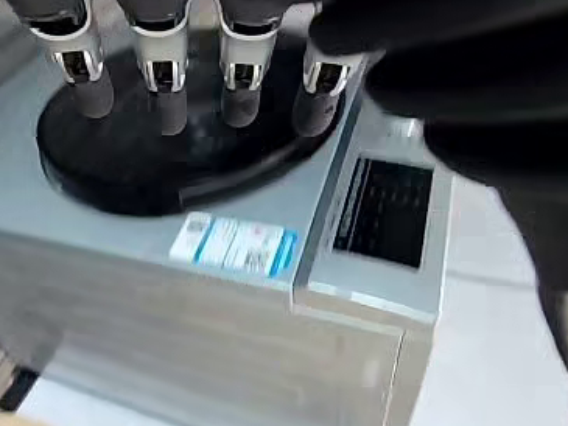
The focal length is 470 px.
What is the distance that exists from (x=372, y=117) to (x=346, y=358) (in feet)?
0.927

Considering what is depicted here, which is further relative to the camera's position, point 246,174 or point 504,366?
point 504,366

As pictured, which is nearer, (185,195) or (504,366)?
(185,195)

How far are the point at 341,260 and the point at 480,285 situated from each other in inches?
28.64

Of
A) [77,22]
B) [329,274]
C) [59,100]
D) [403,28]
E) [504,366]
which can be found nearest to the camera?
[403,28]

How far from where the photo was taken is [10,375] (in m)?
0.965

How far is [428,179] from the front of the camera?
514 mm

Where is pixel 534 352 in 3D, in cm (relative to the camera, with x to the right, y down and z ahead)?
(47.8, 26.5, 97.3)

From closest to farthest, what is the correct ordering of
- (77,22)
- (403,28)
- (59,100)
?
(403,28) < (77,22) < (59,100)

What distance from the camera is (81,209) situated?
1.836ft

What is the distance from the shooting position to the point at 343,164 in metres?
0.540

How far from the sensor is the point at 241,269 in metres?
0.481

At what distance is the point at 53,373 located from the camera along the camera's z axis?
3.051ft

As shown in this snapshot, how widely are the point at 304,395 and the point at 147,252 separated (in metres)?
0.277

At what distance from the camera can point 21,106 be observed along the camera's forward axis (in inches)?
28.07

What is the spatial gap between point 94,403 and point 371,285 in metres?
0.728

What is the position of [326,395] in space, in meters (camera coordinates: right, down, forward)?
(0.049, 0.222, 0.601)

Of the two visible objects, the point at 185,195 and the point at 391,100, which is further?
the point at 185,195

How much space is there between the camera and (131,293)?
56.9 cm

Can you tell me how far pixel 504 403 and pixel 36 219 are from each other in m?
0.846

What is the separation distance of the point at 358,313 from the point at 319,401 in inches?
8.47

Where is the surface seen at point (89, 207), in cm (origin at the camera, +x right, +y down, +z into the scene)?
(-23.8, -0.7, 55.9)

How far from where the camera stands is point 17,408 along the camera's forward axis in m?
0.933
